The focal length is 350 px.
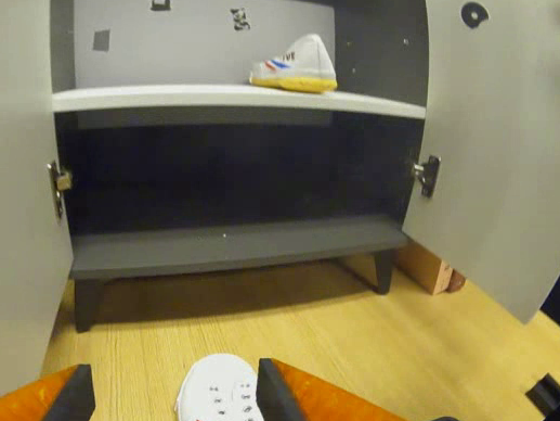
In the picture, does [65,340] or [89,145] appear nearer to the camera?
[65,340]

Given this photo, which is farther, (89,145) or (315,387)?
(89,145)

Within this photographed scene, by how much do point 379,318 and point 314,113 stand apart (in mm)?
436

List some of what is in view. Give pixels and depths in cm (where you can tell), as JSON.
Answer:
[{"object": "small brown block", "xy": [431, 270]}, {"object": "dark bottom board", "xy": [228, 244], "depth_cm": 41.3}]

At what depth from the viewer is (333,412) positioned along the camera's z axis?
0.10 metres

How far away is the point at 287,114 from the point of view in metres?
0.64

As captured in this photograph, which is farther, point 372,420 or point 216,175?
point 216,175

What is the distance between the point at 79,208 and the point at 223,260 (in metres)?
0.24

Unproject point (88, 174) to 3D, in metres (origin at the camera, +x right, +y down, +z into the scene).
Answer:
(-0.329, -0.074, 0.532)

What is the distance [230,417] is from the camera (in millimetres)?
262

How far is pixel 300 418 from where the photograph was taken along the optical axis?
10.0 centimetres

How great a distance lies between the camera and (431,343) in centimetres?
43.2

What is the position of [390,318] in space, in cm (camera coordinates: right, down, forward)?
(17.3, 17.4, 47.8)

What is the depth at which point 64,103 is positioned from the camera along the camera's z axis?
0.916 feet

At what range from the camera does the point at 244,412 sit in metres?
0.27

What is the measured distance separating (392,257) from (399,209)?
0.08 m

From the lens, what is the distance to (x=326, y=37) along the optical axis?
66.1cm

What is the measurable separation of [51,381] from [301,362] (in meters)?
0.33
